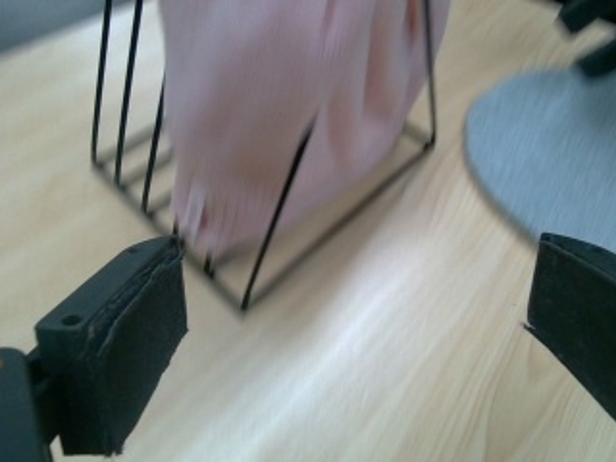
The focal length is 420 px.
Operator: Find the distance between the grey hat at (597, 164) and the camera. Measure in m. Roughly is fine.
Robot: around 0.30 m
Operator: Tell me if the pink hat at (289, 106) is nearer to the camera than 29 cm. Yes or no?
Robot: yes
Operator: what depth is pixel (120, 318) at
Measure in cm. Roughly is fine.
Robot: around 7 cm
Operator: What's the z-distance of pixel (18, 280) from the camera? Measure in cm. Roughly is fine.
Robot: around 24 cm
